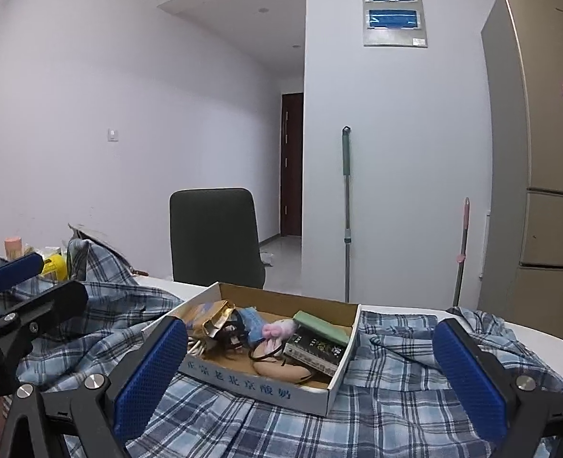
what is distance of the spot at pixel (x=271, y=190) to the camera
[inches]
167.3 inches

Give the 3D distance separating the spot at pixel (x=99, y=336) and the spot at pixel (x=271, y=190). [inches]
157.0 inches

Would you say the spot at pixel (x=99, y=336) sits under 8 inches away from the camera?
no

